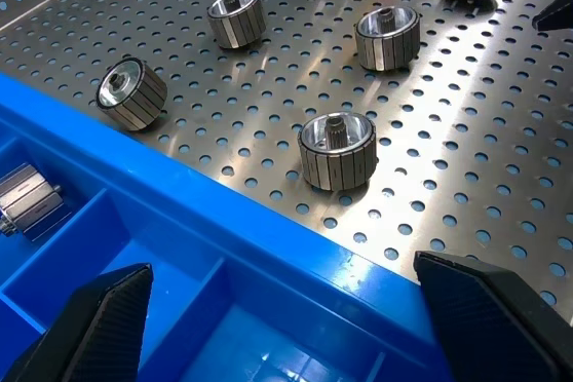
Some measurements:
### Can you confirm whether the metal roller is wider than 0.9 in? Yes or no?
yes

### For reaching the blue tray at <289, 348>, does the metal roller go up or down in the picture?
down

